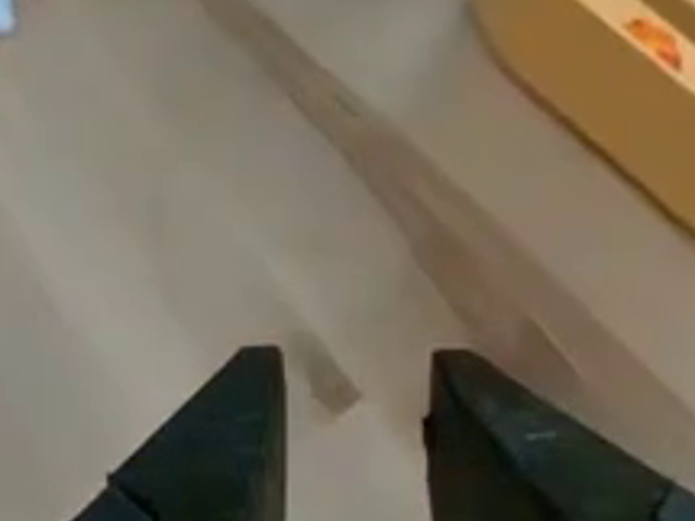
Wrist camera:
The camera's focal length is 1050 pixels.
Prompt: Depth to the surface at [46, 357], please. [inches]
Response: ~9.4 inches.

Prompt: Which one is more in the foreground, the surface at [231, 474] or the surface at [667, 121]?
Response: The surface at [231, 474].

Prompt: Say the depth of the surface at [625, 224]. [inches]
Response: ~10.4 inches.

